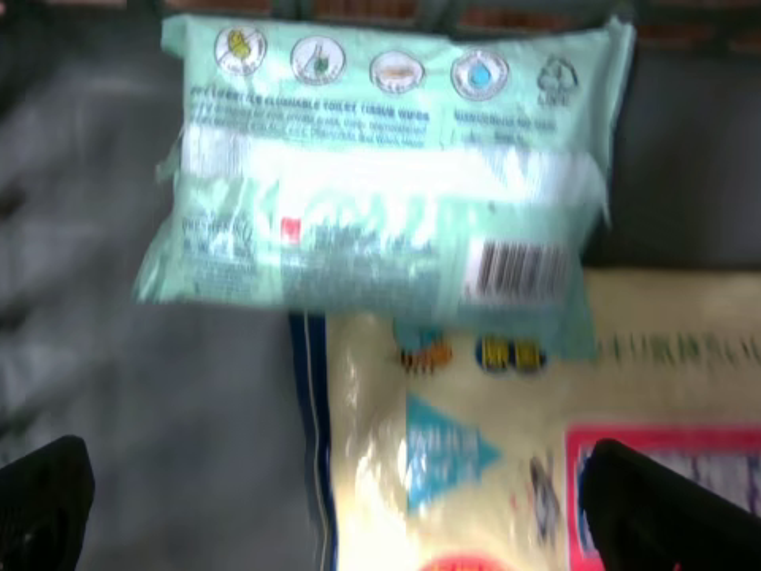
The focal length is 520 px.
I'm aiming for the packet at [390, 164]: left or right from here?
right
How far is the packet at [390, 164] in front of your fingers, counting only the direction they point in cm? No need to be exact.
5 cm
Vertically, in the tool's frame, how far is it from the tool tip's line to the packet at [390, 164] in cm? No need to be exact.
4 cm up
